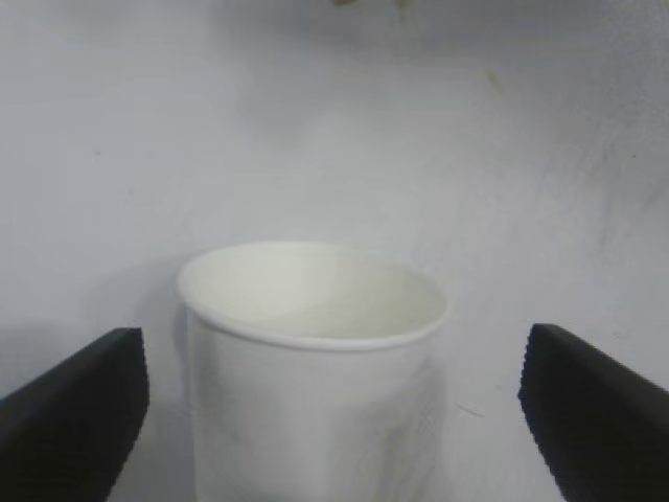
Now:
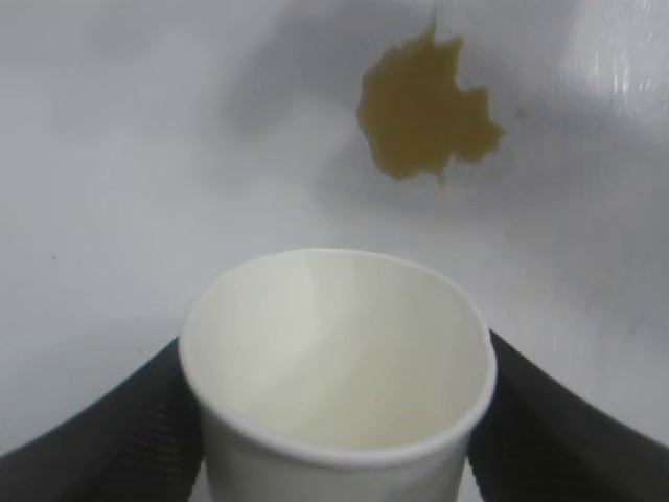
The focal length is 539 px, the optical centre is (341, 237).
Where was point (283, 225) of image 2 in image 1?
[168, 70]
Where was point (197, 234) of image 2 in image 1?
[40, 84]
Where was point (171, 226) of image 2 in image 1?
[1, 71]
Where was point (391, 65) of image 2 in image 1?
out of view
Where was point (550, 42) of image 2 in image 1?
out of view
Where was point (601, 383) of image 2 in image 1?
[597, 285]
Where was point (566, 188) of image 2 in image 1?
[577, 14]
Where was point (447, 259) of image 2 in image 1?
[404, 122]
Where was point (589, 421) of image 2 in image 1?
on the gripper
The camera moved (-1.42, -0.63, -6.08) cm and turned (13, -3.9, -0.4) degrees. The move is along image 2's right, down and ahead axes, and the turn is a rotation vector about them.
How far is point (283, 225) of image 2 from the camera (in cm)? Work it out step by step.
Same point in image 1: (168, 70)
Lens distortion: small
Corrected for the turn = (168, 70) rotated by (-13, 3.9, 0.4) degrees = (215, 198)
Parallax in x = 215 - 283 = -68 px
Pixels from centre = 215 - 341 = -126 px
Depth = (focal length · move right - pixels from centre · move ahead) / parallax = (539 · (-1.42) - (-126) · (-6.08)) / (-68) = (-765.38 - 766.08) / (-68) = -1531.46 / (-68) = 22.5 cm
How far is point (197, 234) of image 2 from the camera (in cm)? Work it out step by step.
Same point in image 1: (40, 84)
Lens distortion: small
Corrected for the turn = (40, 84) rotated by (-13, 3.9, 0.4) degrees = (97, 211)
Parallax in x = 97 - 197 = -100 px
Pixels from centre = 97 - 341 = -244 px
Depth = (focal length · move right - pixels from centre · move ahead) / parallax = (539 · (-1.42) - (-244) · (-6.08)) / (-100) = (-765.38 - 1483.52) / (-100) = -2248.9 / (-100) = 22.5 cm
